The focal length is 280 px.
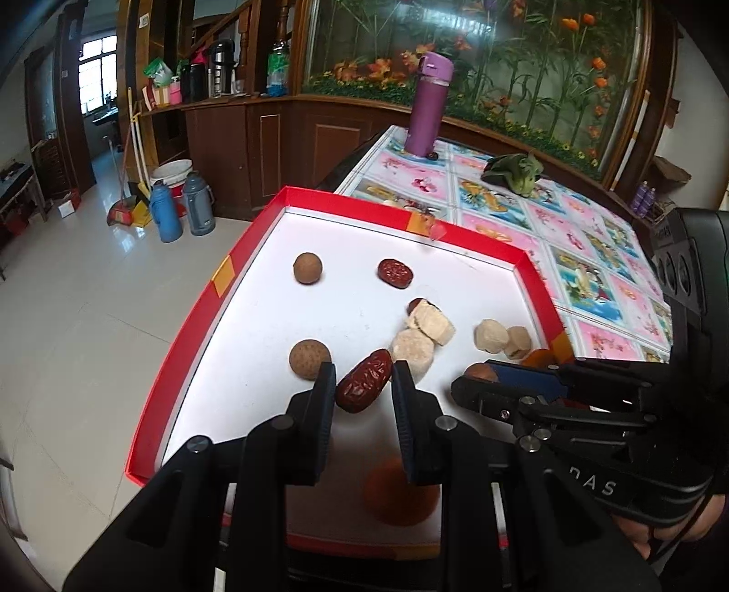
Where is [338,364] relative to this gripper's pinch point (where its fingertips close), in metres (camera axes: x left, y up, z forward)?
(0.013, -0.002, 0.028)

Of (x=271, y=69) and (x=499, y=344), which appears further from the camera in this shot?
(x=271, y=69)

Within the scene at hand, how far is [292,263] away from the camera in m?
0.209

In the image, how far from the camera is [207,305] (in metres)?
0.146

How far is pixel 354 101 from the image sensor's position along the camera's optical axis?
3.389 feet

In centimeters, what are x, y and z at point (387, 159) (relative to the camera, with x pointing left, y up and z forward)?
(-4.3, 23.6, 42.6)

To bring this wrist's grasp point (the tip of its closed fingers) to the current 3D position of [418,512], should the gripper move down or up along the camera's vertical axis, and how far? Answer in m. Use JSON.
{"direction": "down", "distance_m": 0.051}

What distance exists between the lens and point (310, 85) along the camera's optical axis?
3.483ft

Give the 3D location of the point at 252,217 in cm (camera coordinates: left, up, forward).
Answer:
(61.8, 46.7, 145.3)

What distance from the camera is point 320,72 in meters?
1.023

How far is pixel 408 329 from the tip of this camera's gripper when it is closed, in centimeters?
3.7

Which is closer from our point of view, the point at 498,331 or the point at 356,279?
the point at 498,331

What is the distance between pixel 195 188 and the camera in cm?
117.1

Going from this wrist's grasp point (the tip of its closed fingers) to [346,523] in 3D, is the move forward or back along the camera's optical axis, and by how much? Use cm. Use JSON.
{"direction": "back", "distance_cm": 3.1}

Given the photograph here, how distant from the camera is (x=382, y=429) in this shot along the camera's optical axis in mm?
135

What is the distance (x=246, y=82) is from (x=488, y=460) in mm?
1635

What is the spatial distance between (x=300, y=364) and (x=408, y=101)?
134.6cm

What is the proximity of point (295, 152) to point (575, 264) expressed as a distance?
1.374 meters

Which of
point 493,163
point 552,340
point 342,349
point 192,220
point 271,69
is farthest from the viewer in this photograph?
point 192,220

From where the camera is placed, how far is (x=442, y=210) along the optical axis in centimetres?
33.8

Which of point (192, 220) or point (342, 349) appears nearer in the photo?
point (342, 349)

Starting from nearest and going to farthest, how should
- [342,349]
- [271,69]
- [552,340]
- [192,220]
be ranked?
[342,349] → [552,340] → [271,69] → [192,220]

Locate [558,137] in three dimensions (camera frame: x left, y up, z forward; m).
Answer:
(-1.024, 0.845, 0.998)

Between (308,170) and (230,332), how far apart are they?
4.624 feet

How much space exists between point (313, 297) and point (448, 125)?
123.7 centimetres

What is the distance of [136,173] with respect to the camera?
1277 millimetres

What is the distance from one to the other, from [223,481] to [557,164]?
5.155 feet
